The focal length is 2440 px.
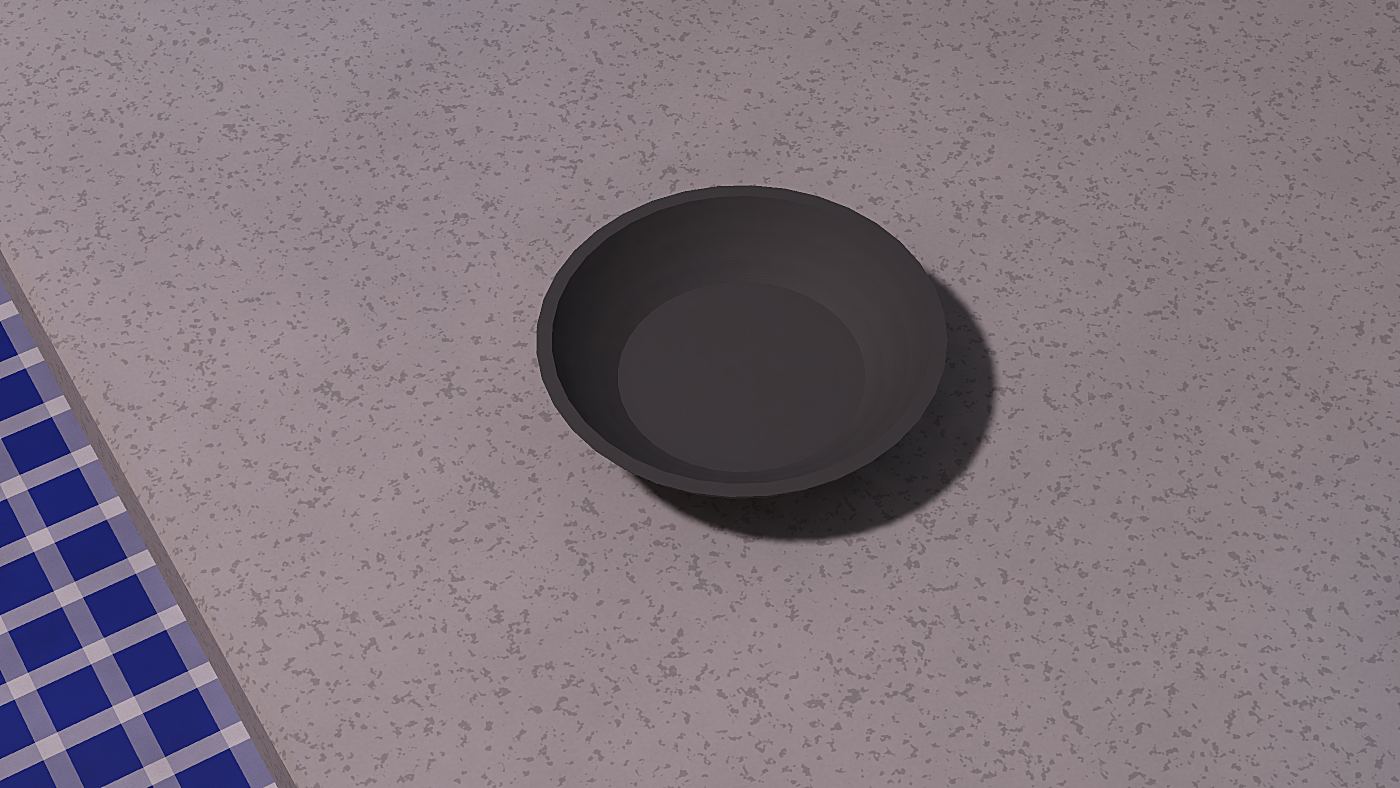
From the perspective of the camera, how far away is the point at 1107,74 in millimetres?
534

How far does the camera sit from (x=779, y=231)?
49.1cm

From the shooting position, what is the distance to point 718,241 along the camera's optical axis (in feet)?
1.61

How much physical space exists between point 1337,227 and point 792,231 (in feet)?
0.38

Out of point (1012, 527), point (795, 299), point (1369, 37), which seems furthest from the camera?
point (1369, 37)

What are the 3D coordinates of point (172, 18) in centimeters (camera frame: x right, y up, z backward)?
(-11.9, 8.5, -55.1)

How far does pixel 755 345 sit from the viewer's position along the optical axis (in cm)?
48.1

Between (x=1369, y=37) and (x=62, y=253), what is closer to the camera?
(x=62, y=253)

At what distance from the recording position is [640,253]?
0.49 meters

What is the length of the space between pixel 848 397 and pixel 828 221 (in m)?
0.04

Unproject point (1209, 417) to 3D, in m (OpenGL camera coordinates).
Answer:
(0.099, -0.005, -0.473)

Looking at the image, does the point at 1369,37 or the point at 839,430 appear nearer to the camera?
the point at 839,430

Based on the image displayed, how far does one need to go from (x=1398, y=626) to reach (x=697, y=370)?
0.14 metres

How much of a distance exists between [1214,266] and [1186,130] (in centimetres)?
4.0

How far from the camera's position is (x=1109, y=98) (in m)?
0.53

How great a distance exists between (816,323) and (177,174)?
0.469ft

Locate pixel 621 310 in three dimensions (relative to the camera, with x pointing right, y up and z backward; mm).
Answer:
(-16, 17, -484)

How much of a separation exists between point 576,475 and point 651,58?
4.61 inches

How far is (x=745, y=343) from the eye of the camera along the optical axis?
481mm

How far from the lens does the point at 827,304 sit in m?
0.49

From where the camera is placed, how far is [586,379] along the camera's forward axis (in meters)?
0.47

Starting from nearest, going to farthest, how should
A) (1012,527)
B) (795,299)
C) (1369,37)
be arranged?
(1012,527)
(795,299)
(1369,37)

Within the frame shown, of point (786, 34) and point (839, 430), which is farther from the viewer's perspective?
point (786, 34)
